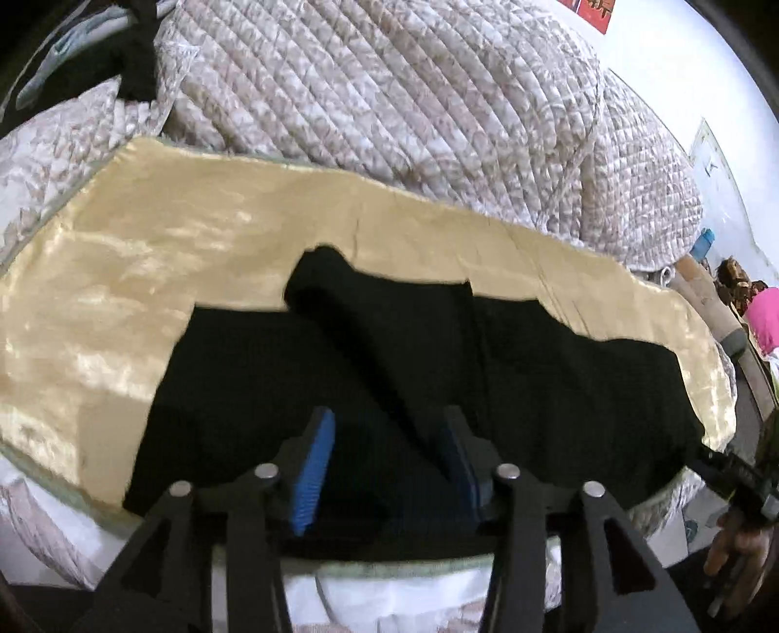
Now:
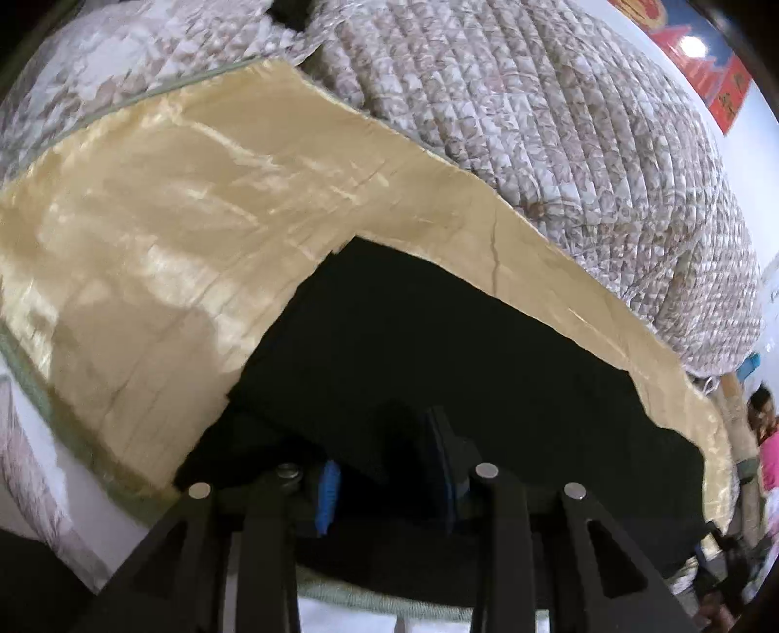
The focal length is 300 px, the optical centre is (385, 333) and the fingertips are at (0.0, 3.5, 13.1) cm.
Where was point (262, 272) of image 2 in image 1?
[149, 344]
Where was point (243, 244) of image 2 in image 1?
[134, 327]
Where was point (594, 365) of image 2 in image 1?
[488, 307]
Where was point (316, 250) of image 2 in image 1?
[187, 309]
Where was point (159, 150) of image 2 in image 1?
[64, 270]
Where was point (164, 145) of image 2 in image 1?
[66, 264]
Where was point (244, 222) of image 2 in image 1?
[133, 310]
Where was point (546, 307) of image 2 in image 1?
[426, 268]
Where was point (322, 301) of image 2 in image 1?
[199, 348]
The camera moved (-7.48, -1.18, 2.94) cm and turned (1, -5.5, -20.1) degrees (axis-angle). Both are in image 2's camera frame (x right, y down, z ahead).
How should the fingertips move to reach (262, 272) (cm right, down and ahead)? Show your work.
Match in image 1: (149, 344)
Lens distortion: too large to triangulate
Depth ~ 14.4 cm
Right of the camera ~ -6.4 cm
Down from the camera ~ -3.2 cm
From the fingertips = (right, down, depth) - fingertips = (-6.4, -3.2, 14.4) - (0.0, 3.5, 13.1) = (-6.4, -6.7, 1.3) cm
Would closing now pinch that exact spot? no
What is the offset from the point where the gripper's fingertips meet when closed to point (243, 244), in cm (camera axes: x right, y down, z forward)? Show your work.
Match in image 1: (134, 327)
Lens distortion: too large to triangulate
Depth ~ 14.8 cm
Right of the camera ~ -7.9 cm
Down from the camera ~ -5.0 cm
From the fingertips = (right, down, depth) - fingertips = (-7.9, -5.0, 14.8) - (0.0, 3.5, 13.1) = (-7.9, -8.5, 1.7) cm
Would closing now pinch that exact spot? no
